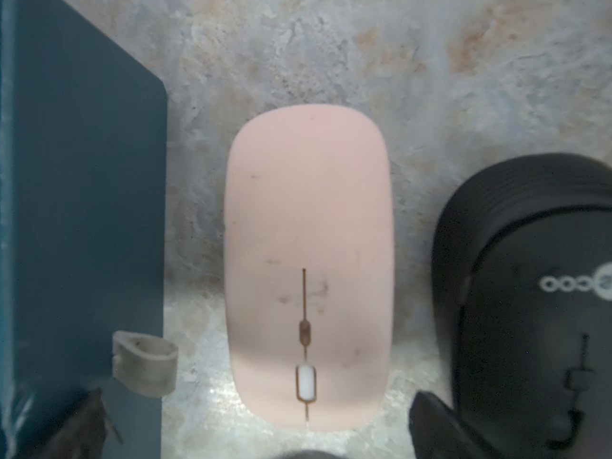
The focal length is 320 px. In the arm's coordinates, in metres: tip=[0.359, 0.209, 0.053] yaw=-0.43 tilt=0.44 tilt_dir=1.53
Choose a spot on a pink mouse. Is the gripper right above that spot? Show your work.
Pink mouse: pixel (308, 265)
Spot straight below the gripper: (275, 381)
Offset right in the picture ≈ 0.011 m
Offset up in the picture ≈ 0.039 m
Picture right, in the arm's axes = (cos(yaw), sin(yaw)) = (cos(-0.43), sin(-0.43)) = (0.909, -0.417)
Picture up, in the arm's axes = (-sin(yaw), cos(yaw)) = (0.417, 0.909)
Move = offset right × picture right + offset up × picture up = 0.011 × (0.909, -0.417) + 0.039 × (0.417, 0.909) = (0.026, 0.031) m
New position = tip + move = (0.359, 0.209) + (0.026, 0.031) = (0.385, 0.240) m
Distance to move = √(0.026² + 0.031²) = 0.040 m
Lined up (within 0.02 m)? 0.040 ≥ 0.02, so no
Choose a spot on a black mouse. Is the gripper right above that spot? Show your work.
Black mouse: pixel (560, 312)
Spot straight below the gripper: (275, 381)
Offset right in the picture ≈ 0.080 m
Offset up in the picture ≈ 0.030 m
Picture right, in the arm's axes = (cos(yaw), sin(yaw)) = (cos(-0.43), sin(-0.43)) = (0.909, -0.417)
Picture up, in the arm's axes = (-sin(yaw), cos(yaw)) = (0.417, 0.909)
Move = offset right × picture right + offset up × picture up = 0.080 × (0.909, -0.417) + 0.030 × (0.417, 0.909) = (0.085, -0.006) m
New position = tip + move = (0.359, 0.209) + (0.085, -0.006) = (0.444, 0.203) m
Distance to move = √(0.085² + (-0.006)²) = 0.085 m
Lined up (within 0.02 m)? 0.085 ≥ 0.02, so no
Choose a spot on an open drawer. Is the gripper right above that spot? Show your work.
Open drawer: pixel (86, 191)
Spot straight below the gripper: (275, 381)
Offset right in the picture ≈ -0.047 m
Offset up in the picture ≈ 0.060 m
Picture right, in the arm's axes = (cos(yaw), sin(yaw)) = (cos(-0.43), sin(-0.43)) = (0.909, -0.417)
Picture up, in the arm's axes = (-sin(yaw), cos(yaw)) = (0.417, 0.909)
Move = offset right × picture right + offset up × picture up = -0.047 × (0.909, -0.417) + 0.060 × (0.417, 0.909) = (-0.018, 0.074) m
New position = tip + move = (0.359, 0.209) + (-0.018, 0.074) = (0.341, 0.283) m
Distance to move = √((-0.018)² + 0.074²) = 0.076 m
Lined up (within 0.02 m)? 0.076 ≥ 0.02, so no
